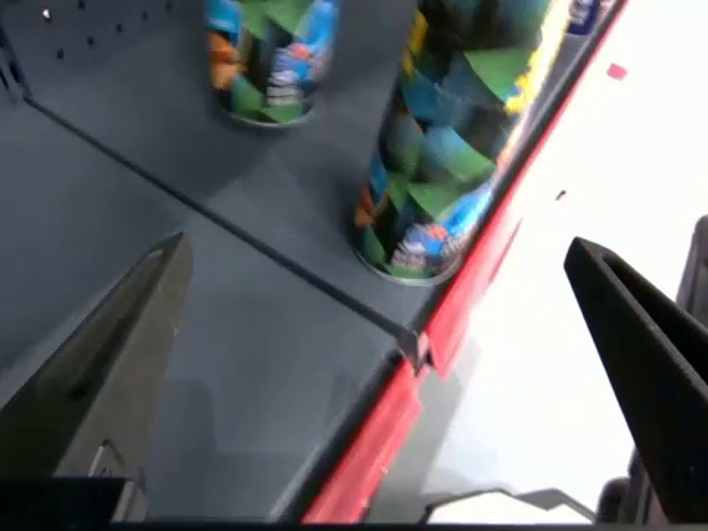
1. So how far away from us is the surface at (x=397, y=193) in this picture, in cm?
23 cm
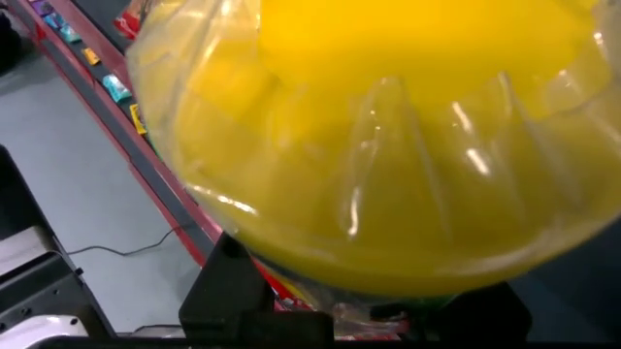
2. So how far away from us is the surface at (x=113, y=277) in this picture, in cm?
118 cm
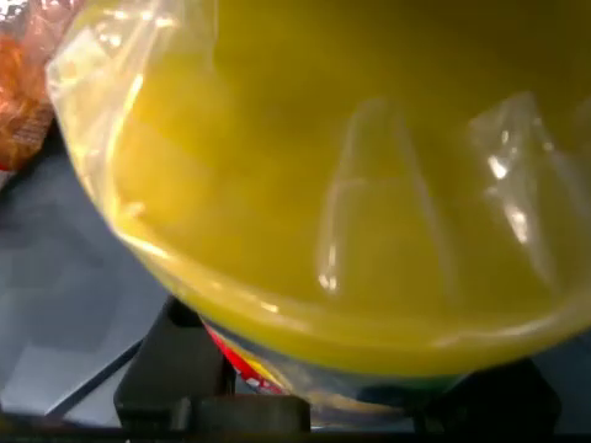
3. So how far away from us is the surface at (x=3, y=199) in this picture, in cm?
31 cm
